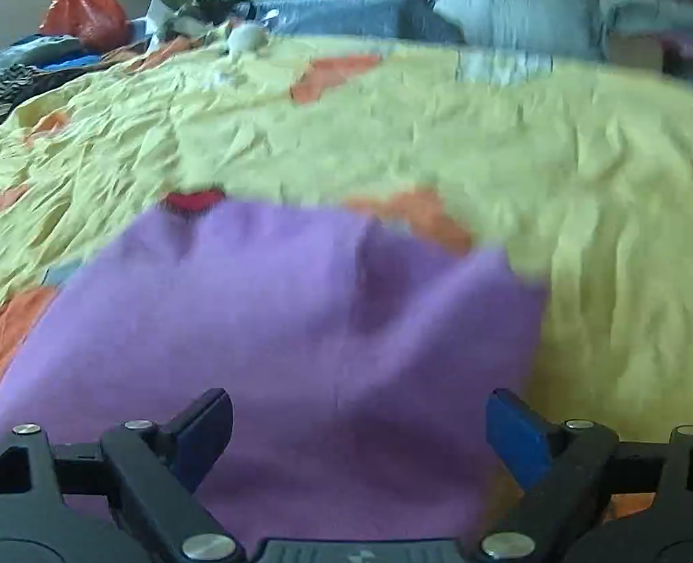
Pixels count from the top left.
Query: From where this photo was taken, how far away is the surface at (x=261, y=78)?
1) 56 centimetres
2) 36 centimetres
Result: 1) 56 centimetres
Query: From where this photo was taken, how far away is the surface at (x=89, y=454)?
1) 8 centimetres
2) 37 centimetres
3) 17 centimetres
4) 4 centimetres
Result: 1) 8 centimetres
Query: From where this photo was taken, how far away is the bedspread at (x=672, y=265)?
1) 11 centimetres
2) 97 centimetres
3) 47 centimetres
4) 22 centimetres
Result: 4) 22 centimetres
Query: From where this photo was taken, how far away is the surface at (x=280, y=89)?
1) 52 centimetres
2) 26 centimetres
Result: 1) 52 centimetres
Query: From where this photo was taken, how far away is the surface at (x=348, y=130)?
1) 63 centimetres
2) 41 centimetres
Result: 2) 41 centimetres
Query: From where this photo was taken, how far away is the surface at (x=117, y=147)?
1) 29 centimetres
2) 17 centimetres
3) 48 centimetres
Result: 3) 48 centimetres
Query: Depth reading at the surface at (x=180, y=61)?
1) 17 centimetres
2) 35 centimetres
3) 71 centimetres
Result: 3) 71 centimetres
